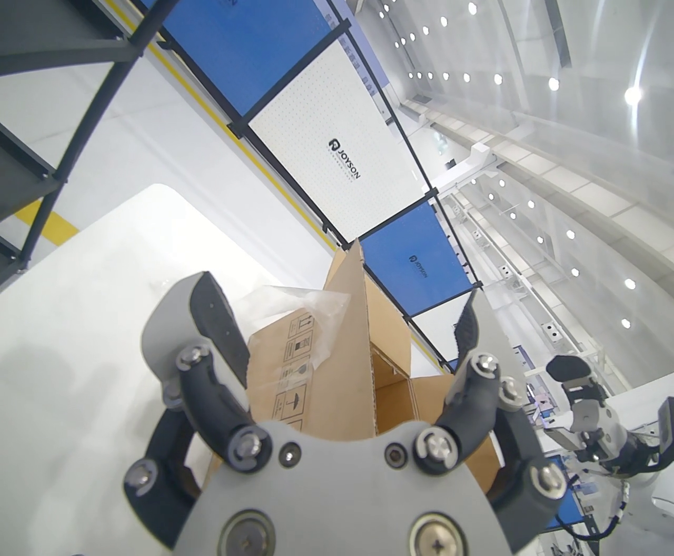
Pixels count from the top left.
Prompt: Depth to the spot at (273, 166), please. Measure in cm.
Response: 220.8cm.

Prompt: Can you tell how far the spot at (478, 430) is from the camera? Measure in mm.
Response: 66mm.

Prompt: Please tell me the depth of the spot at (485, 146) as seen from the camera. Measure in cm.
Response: 536.3cm.

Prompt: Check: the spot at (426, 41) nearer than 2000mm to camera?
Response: No.

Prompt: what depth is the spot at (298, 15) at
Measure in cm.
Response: 159.4cm.

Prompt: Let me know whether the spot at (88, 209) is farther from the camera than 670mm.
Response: Yes.

